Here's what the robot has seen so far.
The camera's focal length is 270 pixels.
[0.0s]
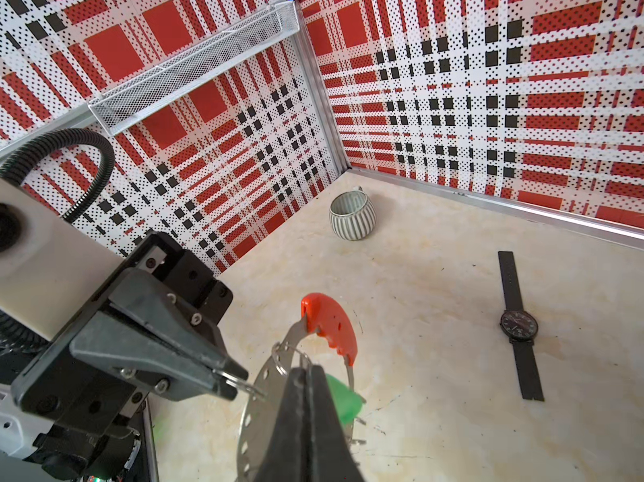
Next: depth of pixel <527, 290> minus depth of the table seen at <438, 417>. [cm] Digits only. 7.2
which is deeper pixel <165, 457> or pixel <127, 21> pixel <127, 21>
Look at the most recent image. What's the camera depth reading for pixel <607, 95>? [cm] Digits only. 39.0
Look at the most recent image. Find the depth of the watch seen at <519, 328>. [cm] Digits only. 38.2
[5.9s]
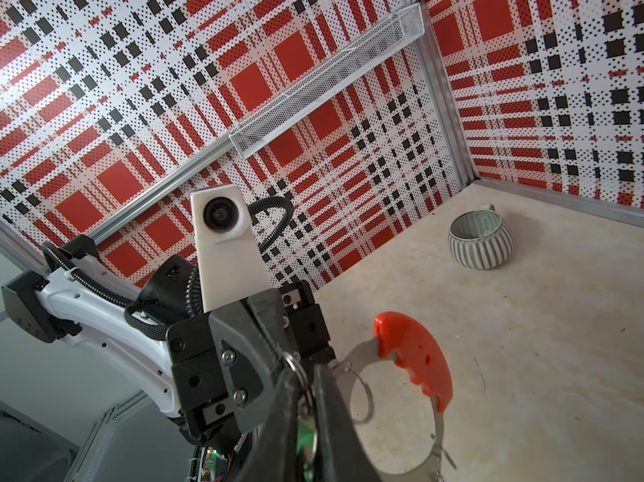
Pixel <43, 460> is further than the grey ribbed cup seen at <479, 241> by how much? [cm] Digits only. 36.5
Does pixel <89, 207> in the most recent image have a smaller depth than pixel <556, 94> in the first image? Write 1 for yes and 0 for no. 0
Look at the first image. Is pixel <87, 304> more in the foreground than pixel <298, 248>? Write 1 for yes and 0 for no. 1
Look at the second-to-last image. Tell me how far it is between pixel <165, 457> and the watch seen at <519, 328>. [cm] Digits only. 55.5
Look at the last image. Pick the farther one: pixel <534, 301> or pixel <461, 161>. pixel <461, 161>
